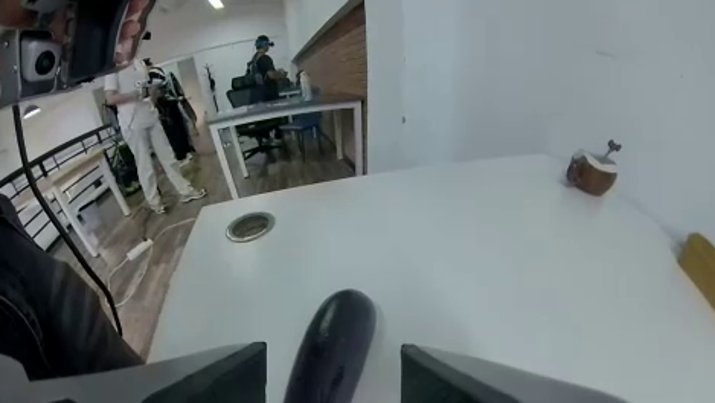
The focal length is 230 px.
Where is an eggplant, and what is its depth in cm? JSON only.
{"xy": [331, 357], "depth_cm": 12.4}
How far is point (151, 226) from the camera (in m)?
1.936
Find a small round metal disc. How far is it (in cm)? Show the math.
Pixel: (246, 228)
Edge pixels: (229, 237), (272, 216)
Size in pixels = sqrt((272 - 229)^2 + (237 - 216)^2) = 48 px
Physical size ≈ 6.6 cm
Distance from the camera = focal length * physical size / size in pixels = 230 * 6.6 / 48 = 31.6 cm
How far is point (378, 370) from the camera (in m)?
0.151
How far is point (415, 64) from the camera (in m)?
0.744
